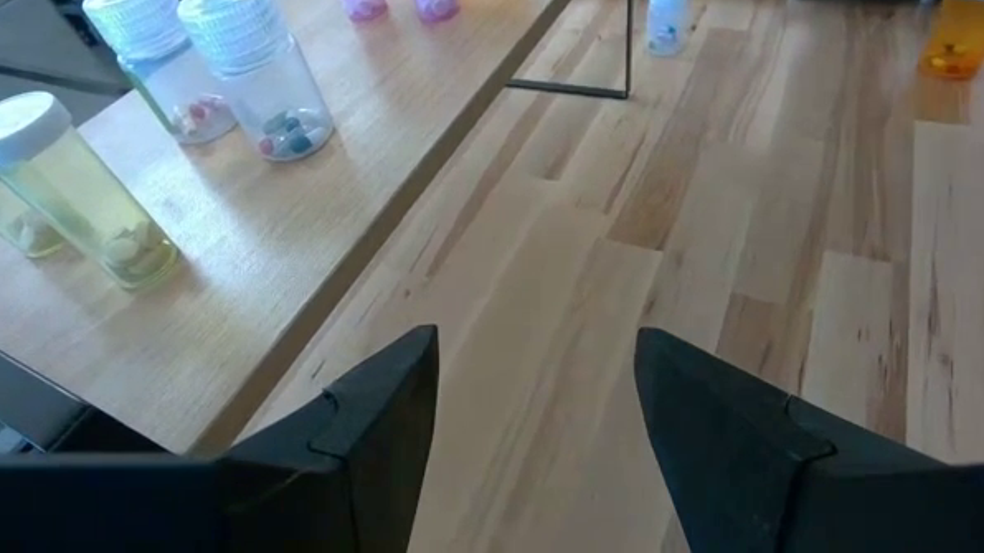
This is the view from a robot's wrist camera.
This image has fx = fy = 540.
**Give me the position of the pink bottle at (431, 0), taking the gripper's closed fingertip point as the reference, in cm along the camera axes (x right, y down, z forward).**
(-4.4, -15.1, 16.1)

